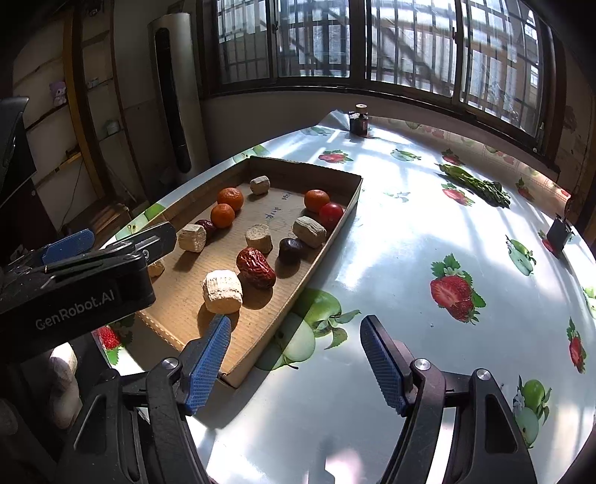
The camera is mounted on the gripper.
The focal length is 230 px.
How far does the fruit-print tablecloth at (410, 231) lie from the point of view of this shot? Roughly is fine. Tell me briefly.
Answer:
Roughly 27 cm from the viewpoint.
Estimate, in the real 3D scene, the distance from the fruit-print tablecloth at (410, 231) to the spot at (338, 108). Roughly is fine. Tell me briefly.
Answer:
125 cm
Depth-wise, the spot at (338, 108) or the spot at (253, 263): which comes first? Answer in a sentence.
Answer:
Pretty sure it's the spot at (253, 263).
I want to know how far the spot at (116, 349) is from the camera. Roughly is fine. Tell me briefly.
Answer:
Estimated at 15 cm.
If you measured straight from the spot at (273, 145) to the spot at (157, 264) with a ruler, what would you get? Roughly is fine. Tell me briefly.
Answer:
About 37 cm.
